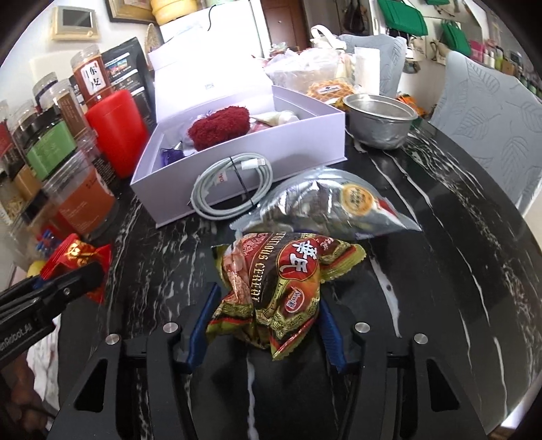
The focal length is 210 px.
distance from camera to the spot at pixel (193, 205) (cm)? Number only. Answer: 17.5
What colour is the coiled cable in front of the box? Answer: white
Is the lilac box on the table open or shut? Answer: open
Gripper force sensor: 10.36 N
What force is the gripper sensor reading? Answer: 10.36 N
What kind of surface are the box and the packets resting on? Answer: a black table with white streaks
